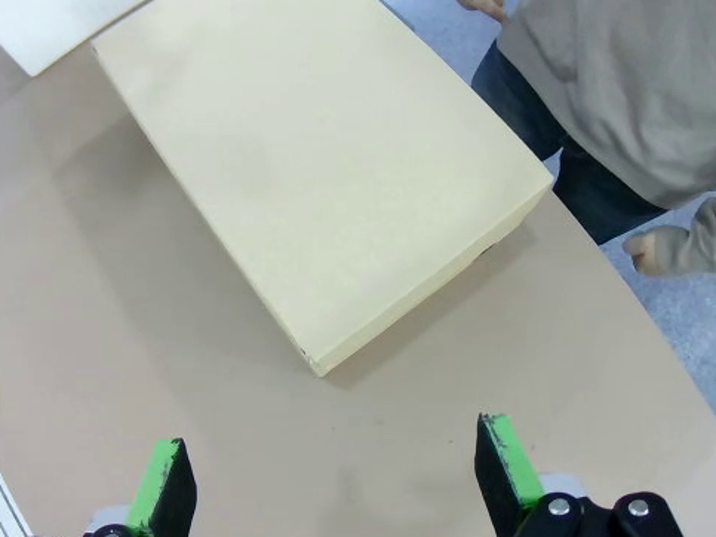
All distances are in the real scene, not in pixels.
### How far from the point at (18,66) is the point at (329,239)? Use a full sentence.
A straight line from the point at (329,239) to the point at (18,66) would be 19.9 inches long.

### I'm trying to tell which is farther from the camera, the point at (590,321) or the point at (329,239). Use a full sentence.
Of the point at (590,321) and the point at (329,239), the one sitting further away is the point at (590,321).

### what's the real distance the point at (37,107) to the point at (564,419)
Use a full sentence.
Measured in 3D, the distance from the point at (37,107) to the point at (564,419) is 25.2 inches.

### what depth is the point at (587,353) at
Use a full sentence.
Along the camera's viewing axis, the point at (587,353) is 17.8 inches out.

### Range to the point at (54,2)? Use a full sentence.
The camera depth at the point at (54,2) is 18.3 inches.

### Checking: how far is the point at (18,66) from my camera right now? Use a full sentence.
Looking through the camera, the point at (18,66) is about 21.5 inches away.

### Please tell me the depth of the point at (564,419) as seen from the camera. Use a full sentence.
The camera sees the point at (564,419) at a depth of 17.2 inches.

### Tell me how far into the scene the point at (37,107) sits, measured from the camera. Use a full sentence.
The range from the camera to the point at (37,107) is 20.7 inches.

